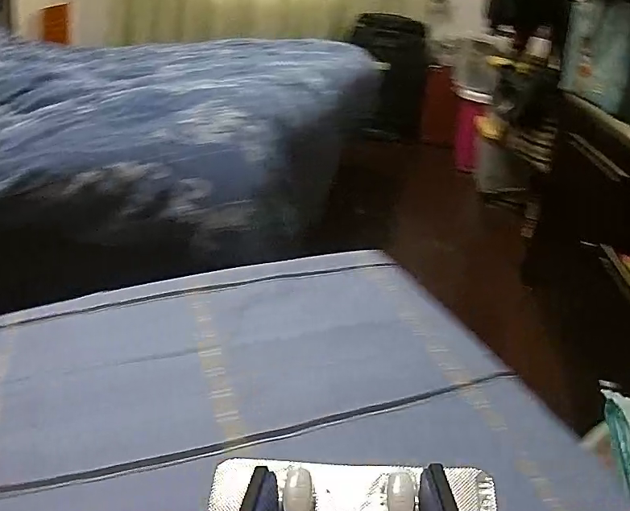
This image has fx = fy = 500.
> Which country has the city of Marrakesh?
Marrakesh is in Morocco.
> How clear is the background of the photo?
The background is fairly dim and blurry, with soft edges on most things.
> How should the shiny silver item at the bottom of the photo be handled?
Hold it gently by the edges so that it doesn't get bent or crushed.
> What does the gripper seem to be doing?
It seems to be holding or picking up a flat silver item that looks like a blister pack, though the exact goal isn't clear.
> Can you tell if the blue table cloth near (31, 427) is closer to the camera than the dark blue cover near (93, 146)?
yep
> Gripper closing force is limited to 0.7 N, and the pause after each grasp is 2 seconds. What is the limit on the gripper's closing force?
0.7 N
